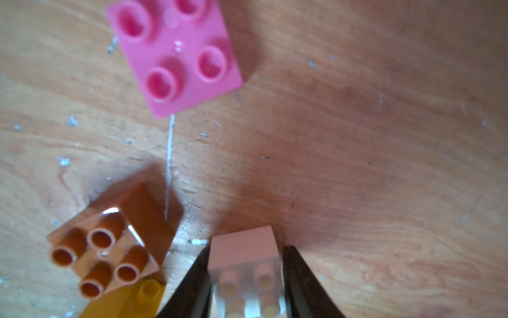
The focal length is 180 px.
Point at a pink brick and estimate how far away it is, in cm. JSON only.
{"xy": [173, 38], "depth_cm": 5.4}
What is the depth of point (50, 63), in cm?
7.2
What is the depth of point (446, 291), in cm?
11.9
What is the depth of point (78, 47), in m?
0.071
